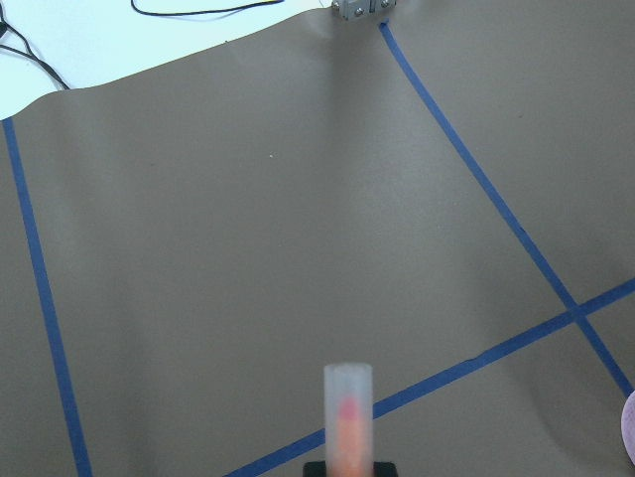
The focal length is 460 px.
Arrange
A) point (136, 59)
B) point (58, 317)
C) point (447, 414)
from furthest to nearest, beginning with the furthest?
point (136, 59)
point (58, 317)
point (447, 414)

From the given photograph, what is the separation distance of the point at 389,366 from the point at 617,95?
365 mm

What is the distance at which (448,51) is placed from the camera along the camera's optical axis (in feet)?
1.614

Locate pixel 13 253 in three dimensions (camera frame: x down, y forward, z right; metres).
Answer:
(0.012, 0.409, -0.271)

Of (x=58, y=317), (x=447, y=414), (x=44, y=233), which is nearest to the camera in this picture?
(x=447, y=414)

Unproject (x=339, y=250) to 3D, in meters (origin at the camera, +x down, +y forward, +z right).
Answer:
(0.009, 0.406, 0.020)

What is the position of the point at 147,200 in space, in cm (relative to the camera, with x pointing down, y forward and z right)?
(-3.7, 42.8, -15.8)

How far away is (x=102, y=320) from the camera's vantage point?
38.5 cm

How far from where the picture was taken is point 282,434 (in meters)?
0.349

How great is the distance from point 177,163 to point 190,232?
0.245 ft

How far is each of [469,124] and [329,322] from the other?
9.51 inches

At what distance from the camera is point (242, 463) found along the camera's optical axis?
1.122ft

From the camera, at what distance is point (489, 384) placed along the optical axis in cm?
36.1

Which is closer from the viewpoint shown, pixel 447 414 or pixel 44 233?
pixel 447 414

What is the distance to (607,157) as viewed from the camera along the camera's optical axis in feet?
1.443

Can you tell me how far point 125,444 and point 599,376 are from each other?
1.220ft

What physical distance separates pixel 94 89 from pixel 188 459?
37.1 centimetres

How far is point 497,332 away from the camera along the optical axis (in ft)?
1.237

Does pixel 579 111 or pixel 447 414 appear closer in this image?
pixel 447 414

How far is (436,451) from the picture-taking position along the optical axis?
0.343m

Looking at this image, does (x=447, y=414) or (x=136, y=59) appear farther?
(x=136, y=59)

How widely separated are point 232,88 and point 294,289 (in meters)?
0.225

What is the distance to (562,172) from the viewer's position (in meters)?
0.434
